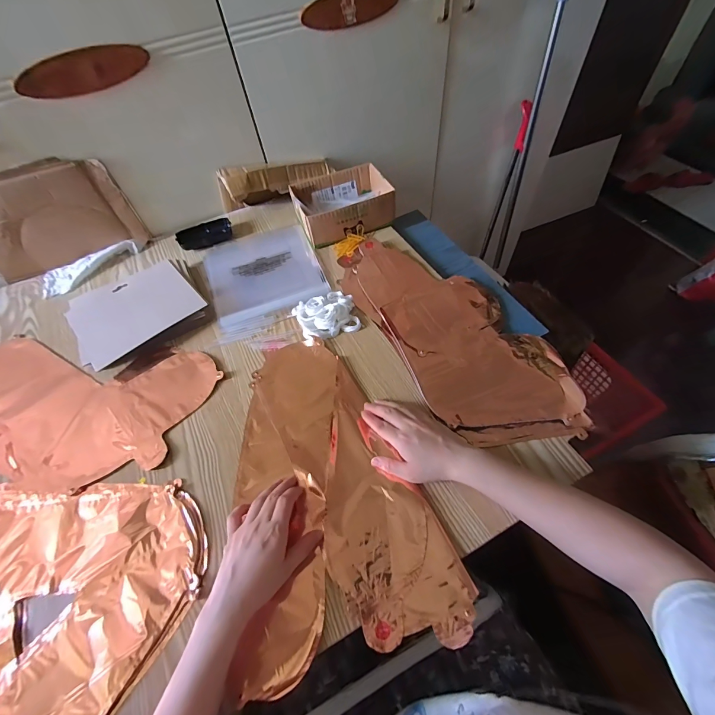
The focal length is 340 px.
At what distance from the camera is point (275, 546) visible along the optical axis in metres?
0.355

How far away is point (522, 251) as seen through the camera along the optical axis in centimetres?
146.0

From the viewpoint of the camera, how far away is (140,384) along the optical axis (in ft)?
1.792

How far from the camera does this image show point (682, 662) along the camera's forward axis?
0.819ft

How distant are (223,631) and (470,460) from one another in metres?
0.297

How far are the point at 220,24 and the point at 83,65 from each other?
22.9 centimetres

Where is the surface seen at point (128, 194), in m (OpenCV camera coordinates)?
(-0.458, -0.326, 0.694)

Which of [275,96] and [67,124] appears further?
[275,96]

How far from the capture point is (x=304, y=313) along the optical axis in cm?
57.8

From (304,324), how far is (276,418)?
162mm

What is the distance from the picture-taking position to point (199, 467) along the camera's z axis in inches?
18.16

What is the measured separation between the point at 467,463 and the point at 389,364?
192mm

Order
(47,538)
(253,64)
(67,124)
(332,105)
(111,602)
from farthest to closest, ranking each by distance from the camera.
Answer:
(332,105) → (253,64) → (67,124) → (47,538) → (111,602)

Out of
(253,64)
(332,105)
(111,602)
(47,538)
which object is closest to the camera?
(111,602)

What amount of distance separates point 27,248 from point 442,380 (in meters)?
0.833

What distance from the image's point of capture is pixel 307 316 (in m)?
0.574

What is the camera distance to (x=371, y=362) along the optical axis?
0.529 meters

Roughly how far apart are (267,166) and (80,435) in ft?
2.089

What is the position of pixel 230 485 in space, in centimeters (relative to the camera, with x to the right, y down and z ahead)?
(-16.6, 16.9, 44.3)

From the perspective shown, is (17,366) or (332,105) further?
(332,105)

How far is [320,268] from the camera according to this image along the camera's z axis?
652mm

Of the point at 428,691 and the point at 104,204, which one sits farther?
the point at 104,204

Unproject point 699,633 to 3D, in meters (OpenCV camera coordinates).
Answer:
(0.259, 0.209, 0.247)
